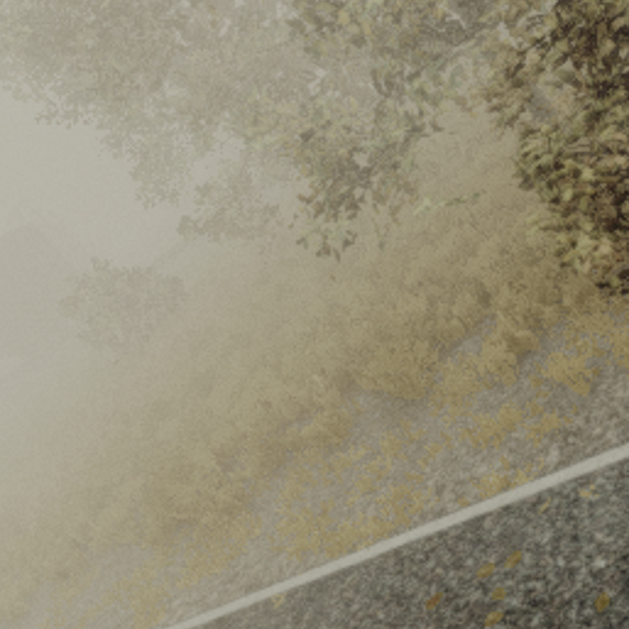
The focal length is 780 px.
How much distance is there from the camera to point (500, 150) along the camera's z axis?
43.3 feet

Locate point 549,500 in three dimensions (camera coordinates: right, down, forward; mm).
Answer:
(1730, 1363, 5587)

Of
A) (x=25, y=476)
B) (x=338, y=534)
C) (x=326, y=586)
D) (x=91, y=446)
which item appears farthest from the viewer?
(x=25, y=476)

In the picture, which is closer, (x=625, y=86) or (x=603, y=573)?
(x=603, y=573)

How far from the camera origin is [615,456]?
5493mm

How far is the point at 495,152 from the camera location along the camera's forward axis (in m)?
13.3

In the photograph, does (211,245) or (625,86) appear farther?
(211,245)

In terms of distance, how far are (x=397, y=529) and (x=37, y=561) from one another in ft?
27.1

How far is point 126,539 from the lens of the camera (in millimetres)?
11402

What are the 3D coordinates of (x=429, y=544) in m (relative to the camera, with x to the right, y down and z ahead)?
(0.94, 1.85, 6.19)

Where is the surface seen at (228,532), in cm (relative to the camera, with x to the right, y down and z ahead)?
(-99, 261, 941)

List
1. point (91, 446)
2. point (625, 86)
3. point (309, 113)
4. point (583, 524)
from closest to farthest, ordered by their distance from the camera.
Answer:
1. point (583, 524)
2. point (625, 86)
3. point (309, 113)
4. point (91, 446)

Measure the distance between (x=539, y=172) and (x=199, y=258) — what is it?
951 inches

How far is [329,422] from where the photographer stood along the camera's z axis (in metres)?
9.16

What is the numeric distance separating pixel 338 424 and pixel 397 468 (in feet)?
4.81

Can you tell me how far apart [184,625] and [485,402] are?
3.78m

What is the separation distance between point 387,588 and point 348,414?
3.61 metres

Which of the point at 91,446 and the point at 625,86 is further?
the point at 91,446

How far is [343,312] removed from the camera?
12.7 meters

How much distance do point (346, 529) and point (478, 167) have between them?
838 centimetres

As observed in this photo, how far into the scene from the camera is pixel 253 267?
20.5 metres

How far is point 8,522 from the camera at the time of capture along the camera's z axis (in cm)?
1573

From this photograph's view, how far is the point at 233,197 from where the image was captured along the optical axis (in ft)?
61.8
